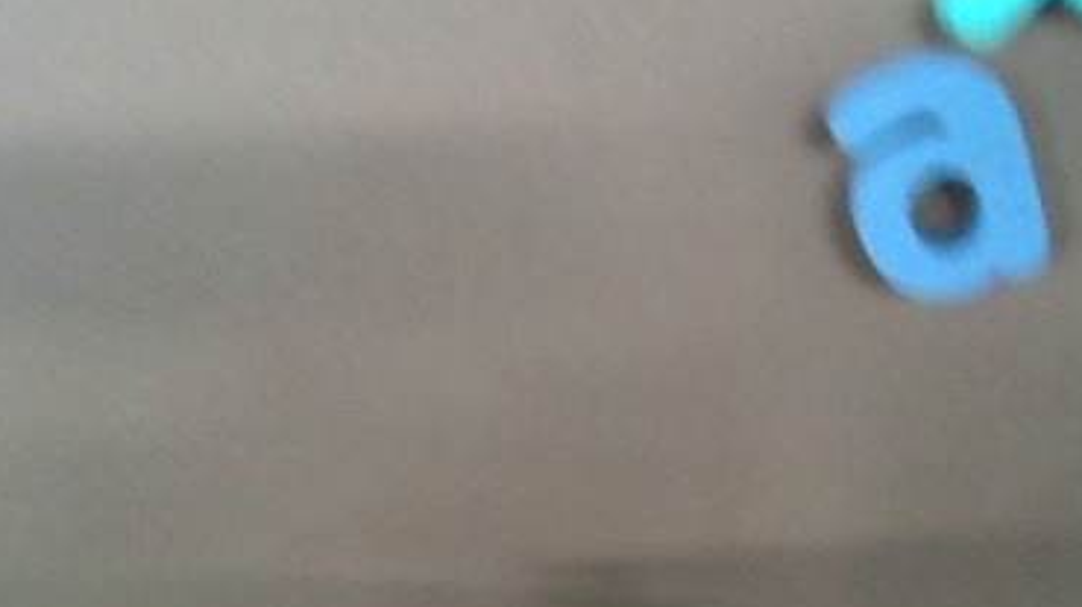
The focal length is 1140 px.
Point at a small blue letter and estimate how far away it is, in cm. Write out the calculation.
Pixel: (928, 124)
Edge pixels: (906, 53), (970, 294)
Apparent size = √((970 - 906)² + (294 - 53)²) = 249 px
True size ≈ 3.5 cm
Distance = focal length × true size / apparent size = 1140 × 3.5 / 249 = 16.0 cm
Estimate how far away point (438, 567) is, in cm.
19.7
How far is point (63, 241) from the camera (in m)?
0.186
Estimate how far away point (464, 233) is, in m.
0.175
